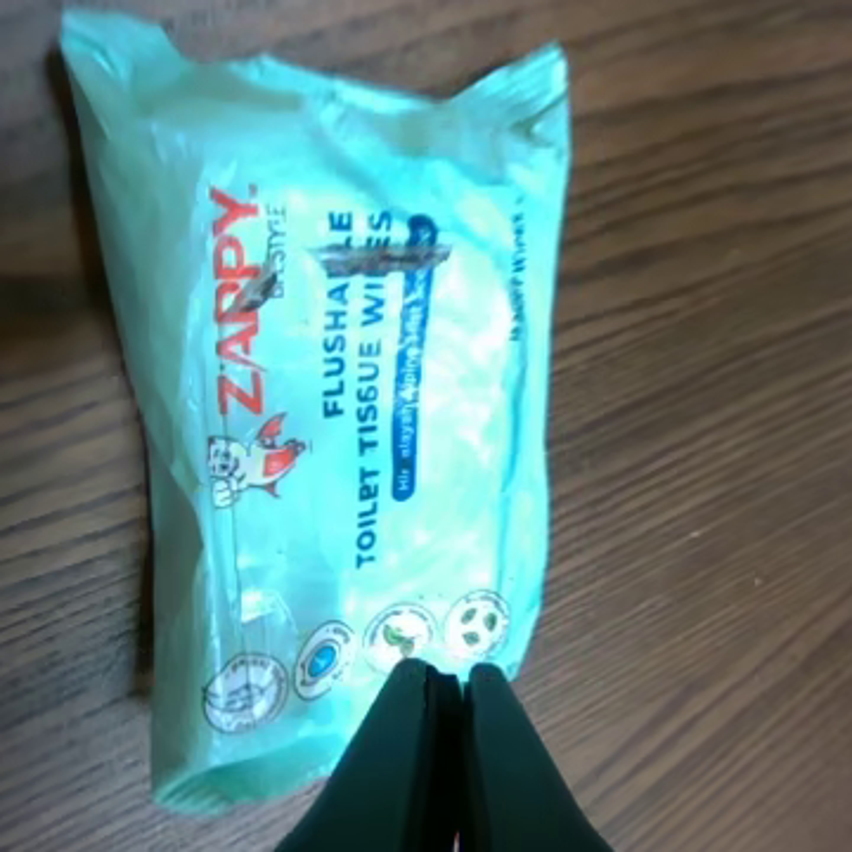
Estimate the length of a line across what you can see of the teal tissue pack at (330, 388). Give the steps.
Actual span ≈ 6.7 cm
Edge pixels: (140, 412), (546, 363)
Span in pixels = √((546 - 140)² + (412 - 363)²) = 409 px
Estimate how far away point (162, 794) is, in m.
0.134
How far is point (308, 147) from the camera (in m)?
0.112
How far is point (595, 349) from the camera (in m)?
0.172
